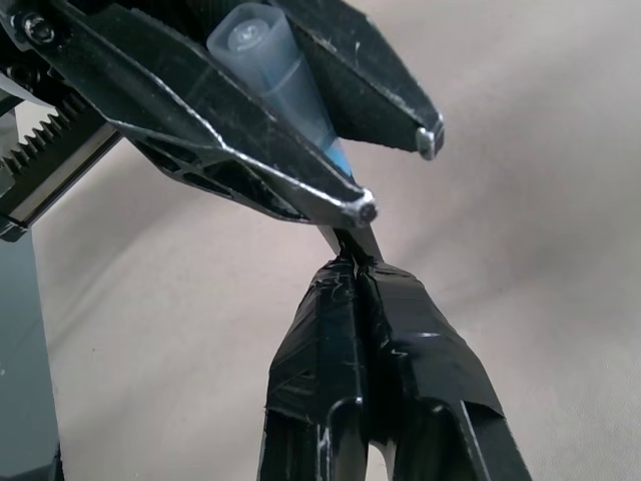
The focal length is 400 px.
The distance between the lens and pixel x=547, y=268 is 14.8 cm.
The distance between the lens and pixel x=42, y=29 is 7.1 cm.
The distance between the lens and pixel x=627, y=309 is 13.5 cm.
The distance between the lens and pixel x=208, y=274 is 20.9 cm.
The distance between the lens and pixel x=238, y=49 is 6.5 cm.
